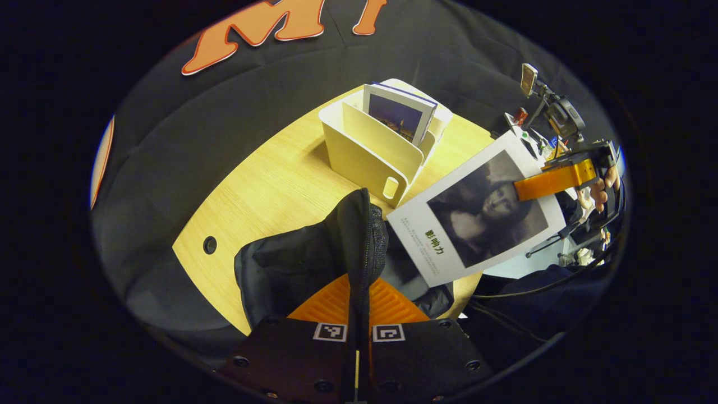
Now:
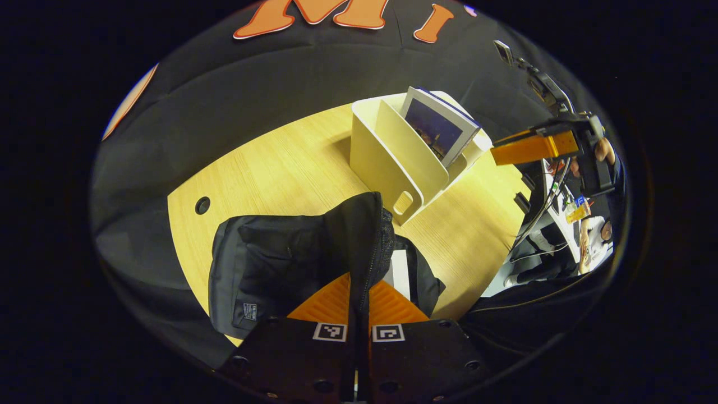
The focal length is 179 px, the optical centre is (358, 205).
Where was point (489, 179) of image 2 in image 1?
[460, 145]
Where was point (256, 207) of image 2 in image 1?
[260, 231]
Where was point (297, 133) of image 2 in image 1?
[272, 152]
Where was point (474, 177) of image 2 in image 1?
[446, 147]
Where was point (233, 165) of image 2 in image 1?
[224, 198]
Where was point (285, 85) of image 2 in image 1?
[247, 111]
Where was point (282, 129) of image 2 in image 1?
[257, 153]
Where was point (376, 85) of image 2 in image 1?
[329, 87]
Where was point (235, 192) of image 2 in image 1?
[235, 223]
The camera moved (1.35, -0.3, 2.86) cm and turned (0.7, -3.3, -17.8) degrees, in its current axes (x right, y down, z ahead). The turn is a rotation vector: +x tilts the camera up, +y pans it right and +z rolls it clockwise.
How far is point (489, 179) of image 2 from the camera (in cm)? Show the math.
Match in image 1: (460, 145)
Lens distortion: too large to triangulate
Estimated depth ≈ 48.2 cm
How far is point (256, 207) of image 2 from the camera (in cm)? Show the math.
Match in image 1: (260, 231)
Lens distortion: too large to triangulate
Estimated depth ≈ 36.8 cm
